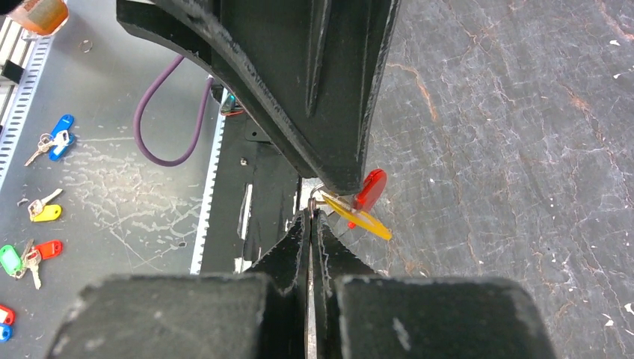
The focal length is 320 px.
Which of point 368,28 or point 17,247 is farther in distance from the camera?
point 17,247

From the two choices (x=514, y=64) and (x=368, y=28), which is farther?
(x=514, y=64)

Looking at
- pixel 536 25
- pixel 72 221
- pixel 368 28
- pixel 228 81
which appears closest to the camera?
pixel 368 28

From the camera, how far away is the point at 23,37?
0.57 metres

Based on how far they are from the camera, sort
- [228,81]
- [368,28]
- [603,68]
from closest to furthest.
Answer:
[368,28] → [228,81] → [603,68]

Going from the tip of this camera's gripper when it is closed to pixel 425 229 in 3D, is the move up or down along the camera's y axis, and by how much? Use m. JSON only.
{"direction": "down", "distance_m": 0.041}

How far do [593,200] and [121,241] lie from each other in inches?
22.66

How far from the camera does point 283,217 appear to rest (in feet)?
1.33

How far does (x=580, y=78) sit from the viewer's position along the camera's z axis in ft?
1.29

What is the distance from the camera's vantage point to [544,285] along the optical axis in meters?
0.34

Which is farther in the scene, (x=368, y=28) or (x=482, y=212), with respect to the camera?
(x=482, y=212)

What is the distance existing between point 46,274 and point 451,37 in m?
0.64

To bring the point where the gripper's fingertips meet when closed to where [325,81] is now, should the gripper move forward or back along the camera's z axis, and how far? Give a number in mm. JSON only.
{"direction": "back", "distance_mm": 35}

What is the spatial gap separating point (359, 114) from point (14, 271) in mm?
556

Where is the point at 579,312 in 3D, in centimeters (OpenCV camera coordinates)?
(27.0, 13.5, 32.8)

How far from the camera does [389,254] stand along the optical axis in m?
0.37

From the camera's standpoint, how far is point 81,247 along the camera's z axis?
438 mm

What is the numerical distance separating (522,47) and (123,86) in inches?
22.78

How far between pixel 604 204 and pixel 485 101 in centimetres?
17.1

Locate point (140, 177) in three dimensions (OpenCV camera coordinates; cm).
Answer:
(-24.6, -0.4, 45.3)

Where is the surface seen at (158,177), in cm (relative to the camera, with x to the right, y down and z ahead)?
(-21.9, -0.4, 44.8)

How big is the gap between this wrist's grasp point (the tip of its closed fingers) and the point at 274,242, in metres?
0.26

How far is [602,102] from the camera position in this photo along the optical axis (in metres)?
0.38

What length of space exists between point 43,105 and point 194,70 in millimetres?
261

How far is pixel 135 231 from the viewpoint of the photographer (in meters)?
0.43

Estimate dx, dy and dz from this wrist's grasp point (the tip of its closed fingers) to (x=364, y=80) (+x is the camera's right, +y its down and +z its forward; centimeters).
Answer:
(2.0, -5.3, -3.1)

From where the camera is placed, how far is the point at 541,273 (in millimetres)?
343
